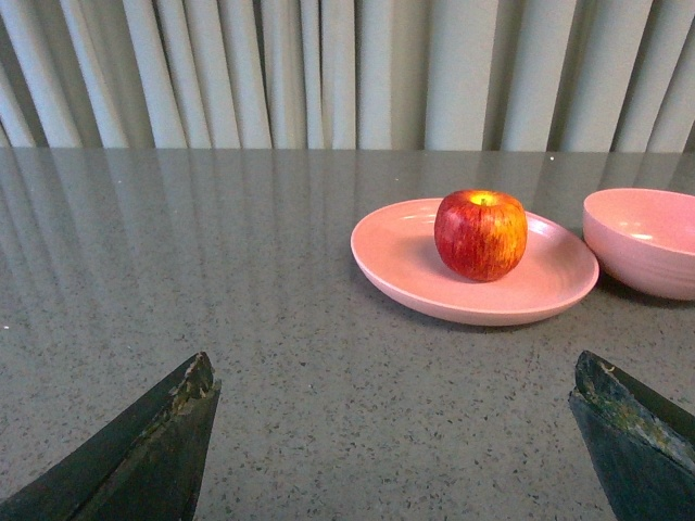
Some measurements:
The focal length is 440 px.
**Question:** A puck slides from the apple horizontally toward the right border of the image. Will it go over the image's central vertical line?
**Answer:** No.

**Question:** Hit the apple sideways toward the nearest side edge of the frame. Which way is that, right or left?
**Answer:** Right.

